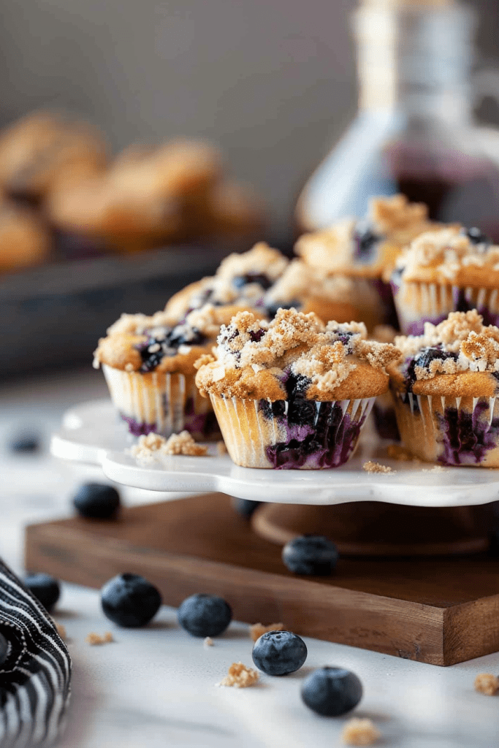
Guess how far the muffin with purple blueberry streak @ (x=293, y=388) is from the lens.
56.5 cm.
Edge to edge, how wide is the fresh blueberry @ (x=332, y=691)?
1.8 cm.
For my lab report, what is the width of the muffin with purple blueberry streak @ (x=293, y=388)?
6.4 cm.
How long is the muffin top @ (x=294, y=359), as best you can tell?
6.6 cm.
